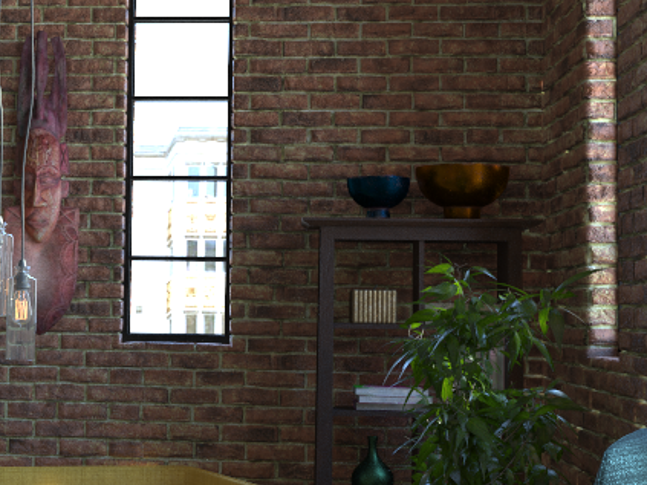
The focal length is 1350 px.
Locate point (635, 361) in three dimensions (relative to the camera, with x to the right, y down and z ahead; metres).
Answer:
(0.84, 0.32, 3.81)

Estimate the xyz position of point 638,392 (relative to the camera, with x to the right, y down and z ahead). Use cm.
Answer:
(84, 40, 378)

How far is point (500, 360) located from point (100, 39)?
1904 mm

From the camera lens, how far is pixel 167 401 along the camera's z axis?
16.5ft

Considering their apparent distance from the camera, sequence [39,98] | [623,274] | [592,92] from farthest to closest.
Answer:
[39,98] → [592,92] → [623,274]

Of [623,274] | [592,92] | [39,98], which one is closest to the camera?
[623,274]

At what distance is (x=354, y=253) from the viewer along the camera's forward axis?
508 cm

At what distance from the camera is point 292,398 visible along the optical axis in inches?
199

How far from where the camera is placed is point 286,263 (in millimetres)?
5067

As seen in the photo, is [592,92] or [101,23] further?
[101,23]

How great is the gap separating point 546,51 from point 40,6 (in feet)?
6.24

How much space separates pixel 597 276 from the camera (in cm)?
442

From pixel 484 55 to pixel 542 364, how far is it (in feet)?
3.81

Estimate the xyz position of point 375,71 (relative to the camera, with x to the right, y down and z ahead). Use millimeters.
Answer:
(189, -643, 5112)

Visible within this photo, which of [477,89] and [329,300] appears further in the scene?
[477,89]

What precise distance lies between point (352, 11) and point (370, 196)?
814 millimetres

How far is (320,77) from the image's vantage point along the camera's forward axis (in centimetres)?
511

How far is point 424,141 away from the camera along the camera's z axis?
16.8 feet

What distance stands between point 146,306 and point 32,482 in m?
0.80

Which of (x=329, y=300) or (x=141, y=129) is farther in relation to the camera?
(x=141, y=129)

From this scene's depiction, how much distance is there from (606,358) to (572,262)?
479 mm

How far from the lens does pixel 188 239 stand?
5.19 metres

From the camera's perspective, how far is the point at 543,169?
508cm
